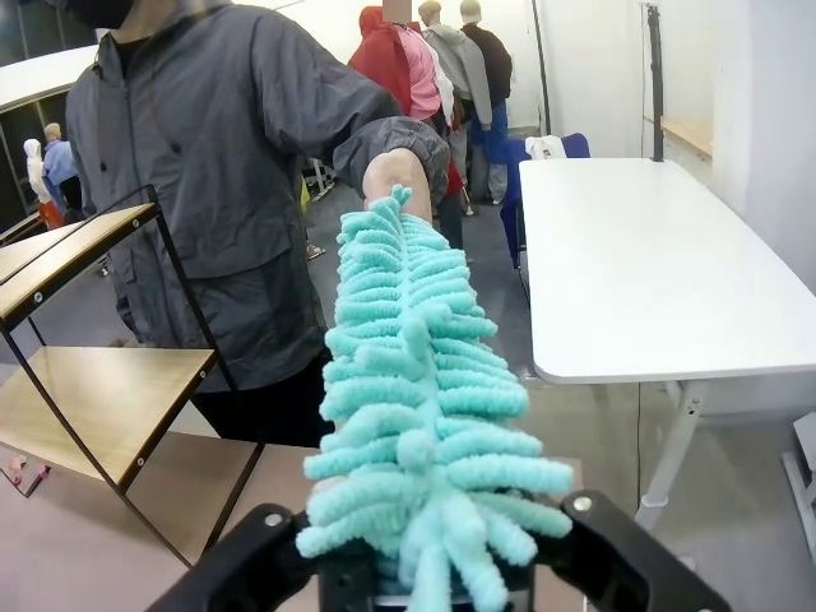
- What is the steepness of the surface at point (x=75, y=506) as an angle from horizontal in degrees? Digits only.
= 0
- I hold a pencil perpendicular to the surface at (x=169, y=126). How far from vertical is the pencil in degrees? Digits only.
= 83
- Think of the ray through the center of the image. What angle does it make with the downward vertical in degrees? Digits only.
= 59
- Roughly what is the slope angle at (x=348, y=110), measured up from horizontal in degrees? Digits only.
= 55
